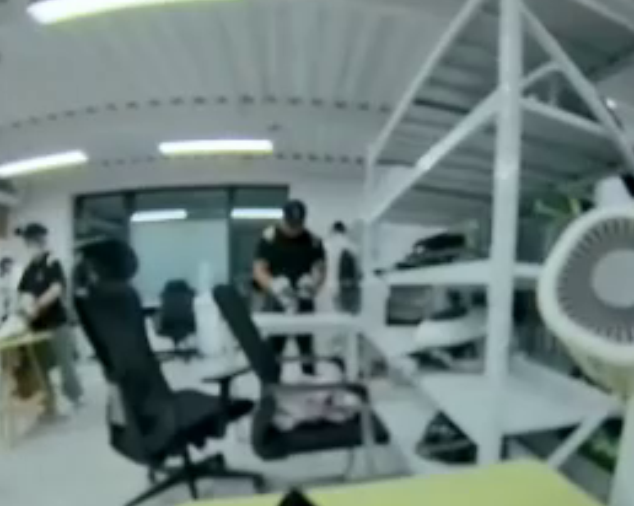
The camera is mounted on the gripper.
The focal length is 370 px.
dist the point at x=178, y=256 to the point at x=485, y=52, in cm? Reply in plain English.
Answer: Going straight from the point at x=178, y=256 to the point at x=485, y=52 covers 518cm.
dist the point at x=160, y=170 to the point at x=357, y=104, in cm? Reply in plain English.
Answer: Going straight from the point at x=160, y=170 to the point at x=357, y=104 covers 307cm.
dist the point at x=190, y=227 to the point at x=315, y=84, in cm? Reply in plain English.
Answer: Going straight from the point at x=190, y=227 to the point at x=315, y=84 covers 289cm.
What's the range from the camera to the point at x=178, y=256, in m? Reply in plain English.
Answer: Measured from the camera, the point at x=178, y=256 is 5.74m away.
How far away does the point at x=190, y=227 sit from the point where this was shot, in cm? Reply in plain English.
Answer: The point at x=190, y=227 is at a depth of 579cm.
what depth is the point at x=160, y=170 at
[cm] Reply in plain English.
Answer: The distance from the camera to the point at x=160, y=170 is 578cm.
